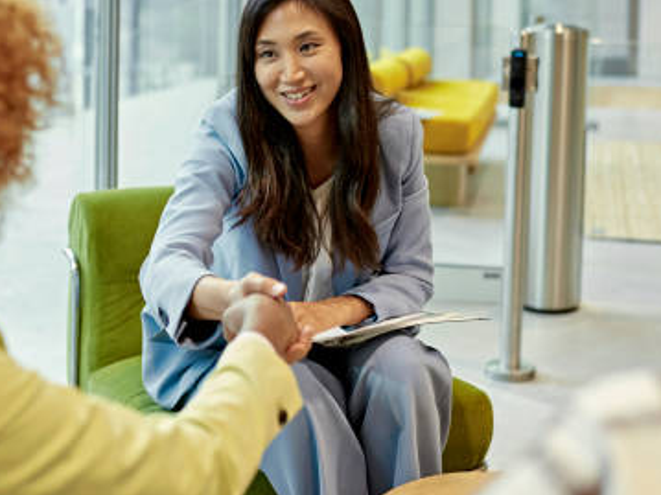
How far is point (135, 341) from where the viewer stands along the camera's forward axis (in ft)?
9.36

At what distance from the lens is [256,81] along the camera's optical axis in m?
2.61

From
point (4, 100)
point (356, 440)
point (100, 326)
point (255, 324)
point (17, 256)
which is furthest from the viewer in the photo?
point (17, 256)

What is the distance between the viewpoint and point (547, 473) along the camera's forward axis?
2.06ft

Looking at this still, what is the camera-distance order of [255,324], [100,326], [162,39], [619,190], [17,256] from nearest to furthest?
1. [255,324]
2. [100,326]
3. [17,256]
4. [162,39]
5. [619,190]

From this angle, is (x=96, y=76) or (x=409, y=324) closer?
(x=409, y=324)

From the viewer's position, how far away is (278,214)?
254 centimetres

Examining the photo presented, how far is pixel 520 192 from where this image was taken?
411cm

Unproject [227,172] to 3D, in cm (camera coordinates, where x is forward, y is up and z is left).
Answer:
(258, 16, 22)

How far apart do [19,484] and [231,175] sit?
164 cm

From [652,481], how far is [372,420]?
1.77 m

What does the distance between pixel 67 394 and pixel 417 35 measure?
4.36 meters

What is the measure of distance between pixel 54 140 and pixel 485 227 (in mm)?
2040

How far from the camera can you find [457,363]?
4470 mm

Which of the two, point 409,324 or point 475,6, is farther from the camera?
point 475,6

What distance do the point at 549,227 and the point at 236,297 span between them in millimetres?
3160

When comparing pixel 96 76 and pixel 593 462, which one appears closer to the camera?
pixel 593 462

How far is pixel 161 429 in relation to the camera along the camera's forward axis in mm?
1094

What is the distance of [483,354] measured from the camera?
4.61 meters

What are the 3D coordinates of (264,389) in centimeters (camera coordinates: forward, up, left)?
(127, -15, 7)

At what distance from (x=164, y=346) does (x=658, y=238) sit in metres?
4.06

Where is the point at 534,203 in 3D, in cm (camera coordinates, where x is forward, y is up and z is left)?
(506, 19, -86)

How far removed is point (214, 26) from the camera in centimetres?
497
